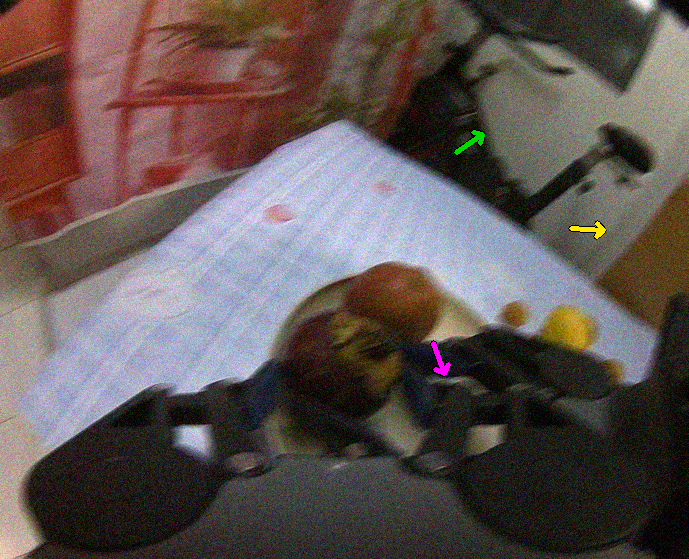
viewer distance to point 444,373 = 159 millimeters
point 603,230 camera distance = 971 millimeters
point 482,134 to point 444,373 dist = 1099 millimeters
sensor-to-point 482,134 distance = 962 millimeters
